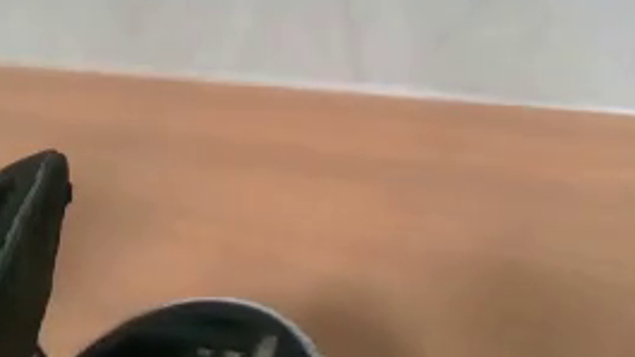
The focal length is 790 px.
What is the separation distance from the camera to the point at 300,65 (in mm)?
843

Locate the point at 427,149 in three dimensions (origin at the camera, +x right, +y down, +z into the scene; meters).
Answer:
(0.108, -0.028, 0.771)

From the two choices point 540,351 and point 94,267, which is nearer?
point 540,351

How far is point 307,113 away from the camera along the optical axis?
2.774ft

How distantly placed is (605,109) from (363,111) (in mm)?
240

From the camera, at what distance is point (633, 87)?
0.694 metres

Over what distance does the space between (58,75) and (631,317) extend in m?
0.766

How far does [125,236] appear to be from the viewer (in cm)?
79.1

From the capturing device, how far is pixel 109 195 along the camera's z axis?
2.782 ft

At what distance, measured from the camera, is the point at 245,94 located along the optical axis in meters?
0.893

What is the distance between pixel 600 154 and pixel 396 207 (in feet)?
0.620

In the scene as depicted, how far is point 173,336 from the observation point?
396 millimetres

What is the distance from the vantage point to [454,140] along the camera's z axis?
0.771 metres

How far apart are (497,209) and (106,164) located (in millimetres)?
444

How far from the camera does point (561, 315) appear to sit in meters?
0.600

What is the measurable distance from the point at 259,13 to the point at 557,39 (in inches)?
11.92

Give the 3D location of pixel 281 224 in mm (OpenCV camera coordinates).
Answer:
(-35, 44, 752)

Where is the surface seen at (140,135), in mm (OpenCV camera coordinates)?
(-206, -50, 904)

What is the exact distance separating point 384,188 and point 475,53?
153mm

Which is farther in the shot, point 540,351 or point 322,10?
point 322,10
